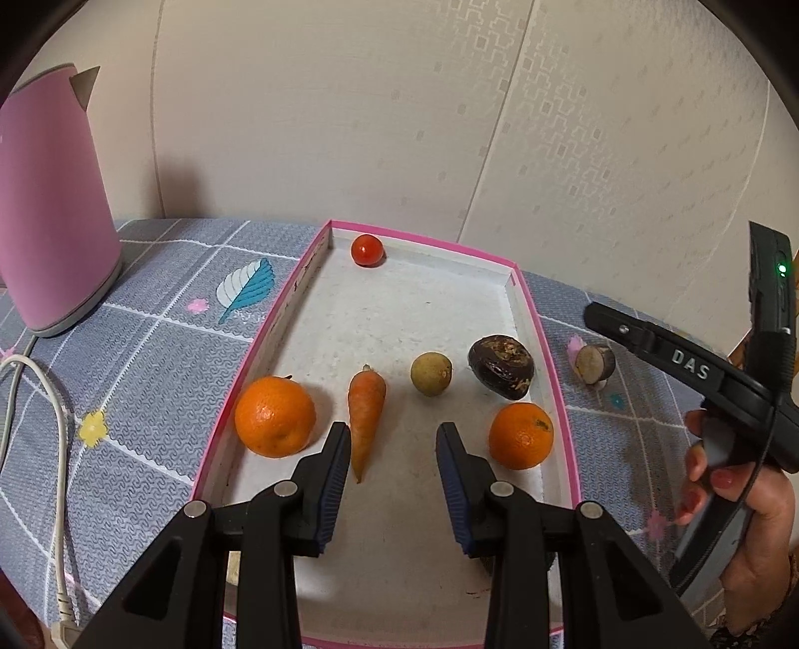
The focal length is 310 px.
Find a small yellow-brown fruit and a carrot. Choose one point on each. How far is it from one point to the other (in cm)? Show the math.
Small yellow-brown fruit: pixel (431, 373), depth ≈ 17.7 cm
Carrot: pixel (367, 407), depth ≈ 16.0 cm
Gap in the image plane ≈ 3.9 cm
Depth gap = 17.7 − 16.0 = 1.7 cm
Total distance = √(gap in the image plane² + depth gap²) = √(3.9² + 1.7²) = 4.3 cm
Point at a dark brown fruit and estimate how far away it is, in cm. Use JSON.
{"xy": [502, 360], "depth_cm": 19.0}
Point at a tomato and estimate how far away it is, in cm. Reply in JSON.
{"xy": [367, 250], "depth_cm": 25.6}
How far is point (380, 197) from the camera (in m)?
0.29
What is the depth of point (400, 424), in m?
0.17
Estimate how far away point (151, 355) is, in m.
0.17
